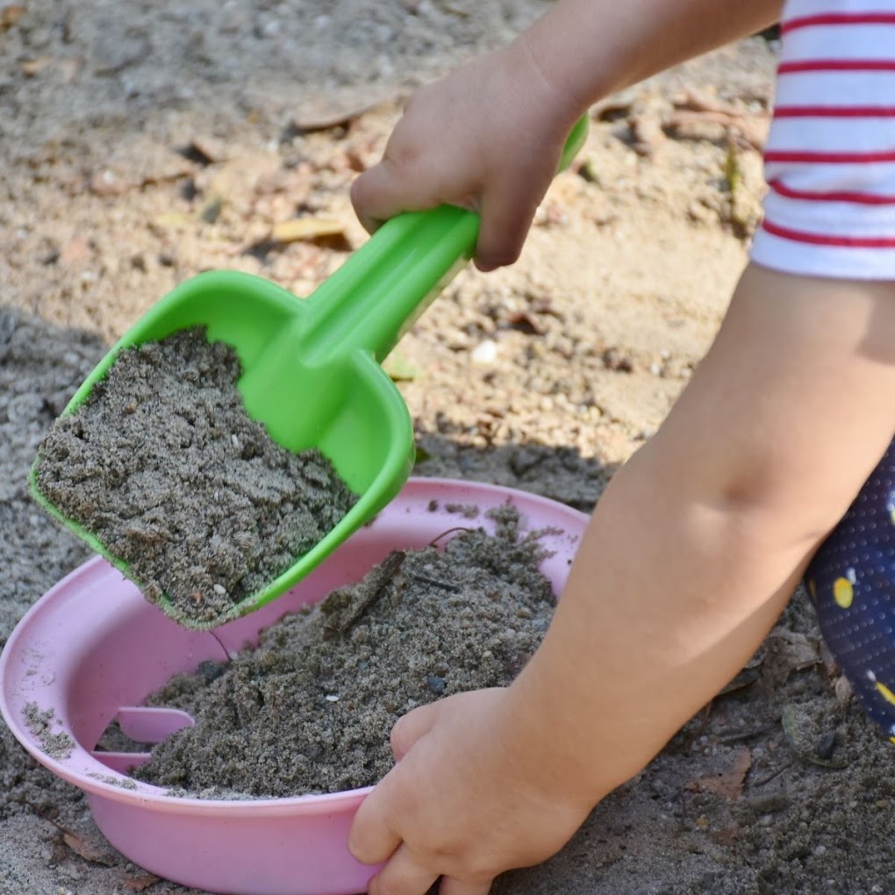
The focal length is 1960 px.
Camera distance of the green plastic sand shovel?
57.9cm
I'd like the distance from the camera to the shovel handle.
57.7cm
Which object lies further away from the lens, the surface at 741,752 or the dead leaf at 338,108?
The dead leaf at 338,108
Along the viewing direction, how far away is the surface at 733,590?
44.7cm
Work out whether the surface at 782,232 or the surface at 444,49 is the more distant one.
The surface at 444,49
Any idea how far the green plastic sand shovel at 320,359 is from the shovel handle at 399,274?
3.4cm
